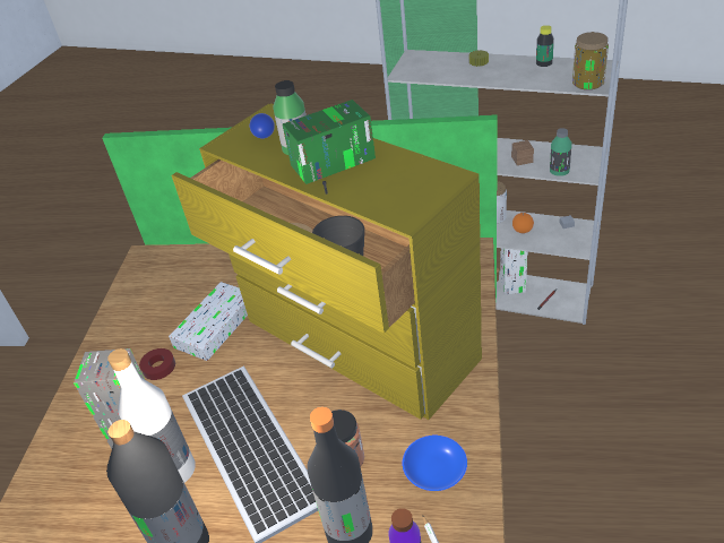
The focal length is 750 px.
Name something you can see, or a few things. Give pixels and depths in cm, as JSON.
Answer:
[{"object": "ball", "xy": [261, 126], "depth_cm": 127.3}, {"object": "bottle", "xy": [153, 488], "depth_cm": 104.0}, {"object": "box", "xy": [329, 140], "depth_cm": 115.5}]

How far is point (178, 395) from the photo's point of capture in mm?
1450

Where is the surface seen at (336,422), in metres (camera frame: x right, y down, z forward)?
(-0.042, 0.249, 1.231)

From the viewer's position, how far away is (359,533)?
113.9 centimetres

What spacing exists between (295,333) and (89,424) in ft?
1.40

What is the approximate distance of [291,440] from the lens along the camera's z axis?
134.0 centimetres

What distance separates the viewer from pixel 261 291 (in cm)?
144.6

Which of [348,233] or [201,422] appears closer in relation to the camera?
[348,233]

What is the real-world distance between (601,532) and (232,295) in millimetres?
1162

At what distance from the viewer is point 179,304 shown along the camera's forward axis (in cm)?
164.5

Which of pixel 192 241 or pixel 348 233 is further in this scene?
pixel 192 241

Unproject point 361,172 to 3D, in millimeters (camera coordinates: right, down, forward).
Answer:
(-1, -158, 1190)

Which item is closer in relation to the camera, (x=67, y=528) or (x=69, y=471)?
(x=67, y=528)

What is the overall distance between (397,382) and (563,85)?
109.3cm

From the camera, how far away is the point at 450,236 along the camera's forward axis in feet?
3.77

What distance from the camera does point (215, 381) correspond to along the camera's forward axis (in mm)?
1443

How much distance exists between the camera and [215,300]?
158.7 centimetres

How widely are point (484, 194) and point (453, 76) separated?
55.0 cm
